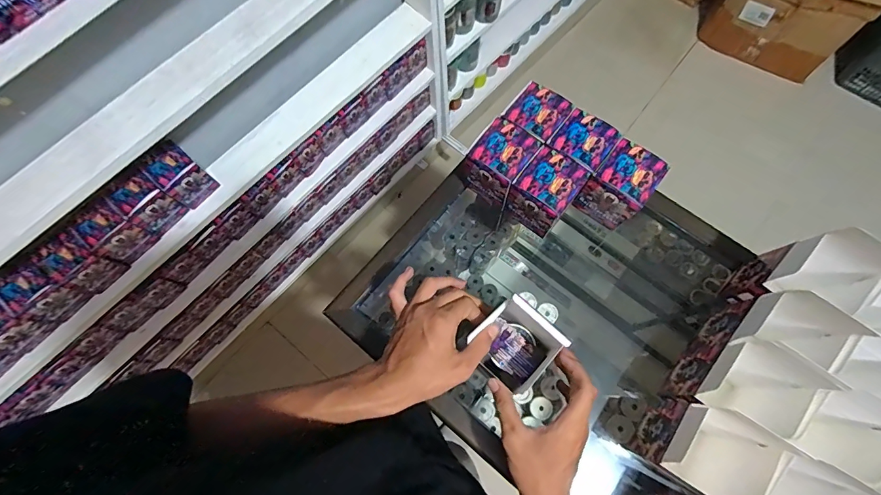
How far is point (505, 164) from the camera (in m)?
0.521
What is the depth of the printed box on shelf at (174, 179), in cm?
73.2
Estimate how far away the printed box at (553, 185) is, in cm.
53.7
